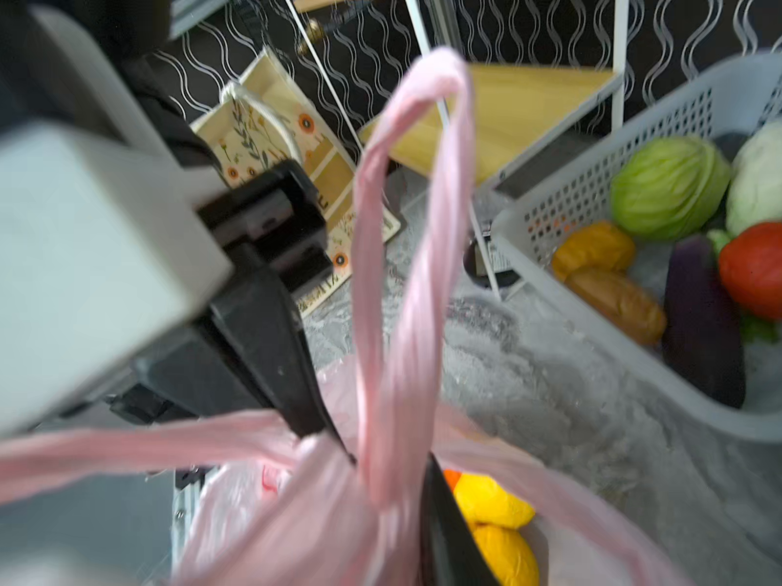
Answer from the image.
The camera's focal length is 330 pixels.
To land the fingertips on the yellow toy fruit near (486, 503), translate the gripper 0.08 m right, 0.16 m down and 0.09 m forward.
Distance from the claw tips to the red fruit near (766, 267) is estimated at 0.34 m.
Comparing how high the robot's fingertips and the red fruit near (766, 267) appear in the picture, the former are lower.
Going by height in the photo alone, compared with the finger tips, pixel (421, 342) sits higher.
